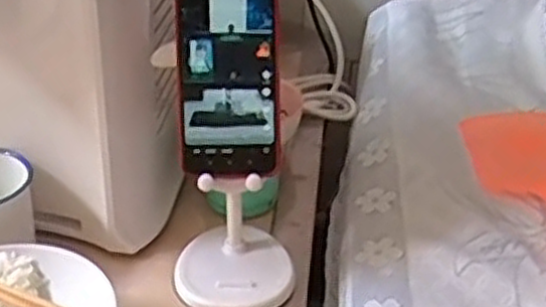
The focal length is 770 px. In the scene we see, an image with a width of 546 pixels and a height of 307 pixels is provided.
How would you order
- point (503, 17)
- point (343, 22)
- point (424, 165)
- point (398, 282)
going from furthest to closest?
point (343, 22)
point (503, 17)
point (424, 165)
point (398, 282)

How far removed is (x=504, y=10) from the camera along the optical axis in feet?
3.31

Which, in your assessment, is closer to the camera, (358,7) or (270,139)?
(270,139)

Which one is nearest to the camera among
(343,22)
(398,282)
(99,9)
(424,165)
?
(99,9)

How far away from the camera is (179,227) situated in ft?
2.28

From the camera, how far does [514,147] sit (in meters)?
0.82

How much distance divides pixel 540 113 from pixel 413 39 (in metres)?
0.19

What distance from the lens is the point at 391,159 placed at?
0.80m

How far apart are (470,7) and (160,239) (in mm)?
553

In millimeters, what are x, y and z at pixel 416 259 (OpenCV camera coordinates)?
(122, 90, 668)

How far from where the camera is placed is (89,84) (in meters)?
0.59

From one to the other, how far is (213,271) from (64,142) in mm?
162

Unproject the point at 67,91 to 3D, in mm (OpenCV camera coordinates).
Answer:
(-160, -49, 597)

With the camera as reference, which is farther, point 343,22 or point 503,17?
point 343,22

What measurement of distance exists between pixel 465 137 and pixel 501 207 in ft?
0.40

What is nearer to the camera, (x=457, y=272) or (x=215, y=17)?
(x=215, y=17)

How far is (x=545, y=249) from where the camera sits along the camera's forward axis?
2.293 ft

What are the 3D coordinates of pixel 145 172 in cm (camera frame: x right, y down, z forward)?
(-11.1, 1.7, 66.8)

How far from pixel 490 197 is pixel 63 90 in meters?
0.41

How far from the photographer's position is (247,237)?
0.67 metres

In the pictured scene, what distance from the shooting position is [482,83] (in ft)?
2.99

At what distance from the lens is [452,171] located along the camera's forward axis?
0.78 m

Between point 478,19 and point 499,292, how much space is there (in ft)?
1.52
